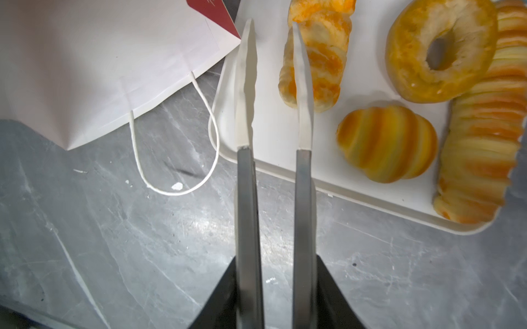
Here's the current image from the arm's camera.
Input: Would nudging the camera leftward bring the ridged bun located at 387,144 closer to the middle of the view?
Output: no
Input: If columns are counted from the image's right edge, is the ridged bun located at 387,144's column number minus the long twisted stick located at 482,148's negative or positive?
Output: positive
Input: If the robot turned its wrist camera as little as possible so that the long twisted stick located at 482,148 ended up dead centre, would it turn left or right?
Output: right
